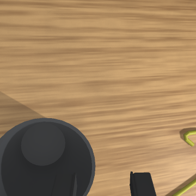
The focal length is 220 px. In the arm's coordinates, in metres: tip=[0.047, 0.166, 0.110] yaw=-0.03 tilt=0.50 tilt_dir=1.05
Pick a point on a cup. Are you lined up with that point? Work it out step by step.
Cup: pixel (39, 159)
Where the gripper would land: (78, 145)
Offset right in the picture ≈ -0.040 m
Offset up in the picture ≈ -0.029 m
Picture right, in the arm's axes = (cos(yaw), sin(yaw)) = (cos(-0.03), sin(-0.03)) = (1.000, -0.030)
Picture up, in the arm's axes = (-sin(yaw), cos(yaw)) = (0.030, 1.000)
Move = offset right × picture right + offset up × picture up = -0.040 × (1.000, -0.030) + (-0.029) × (0.030, 1.000) = (-0.041, -0.028) m
Goal = tip + move = (0.047, 0.166) + (-0.041, -0.028) = (0.006, 0.138) m
Length of the move = √((-0.041)² + (-0.028)²) = 0.050 m
Lined up (within 0.02 m)? 0.050 ≥ 0.02, so no
